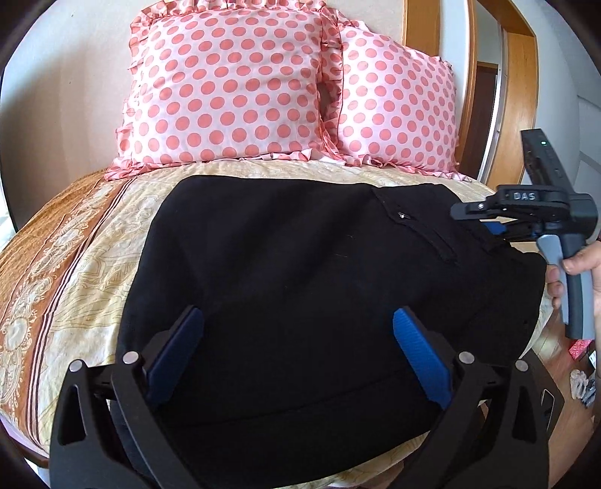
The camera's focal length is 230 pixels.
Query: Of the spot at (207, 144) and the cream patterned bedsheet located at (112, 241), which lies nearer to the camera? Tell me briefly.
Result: the cream patterned bedsheet located at (112, 241)
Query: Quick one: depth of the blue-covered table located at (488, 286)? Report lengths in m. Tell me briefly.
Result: The camera can't see the blue-covered table from here.
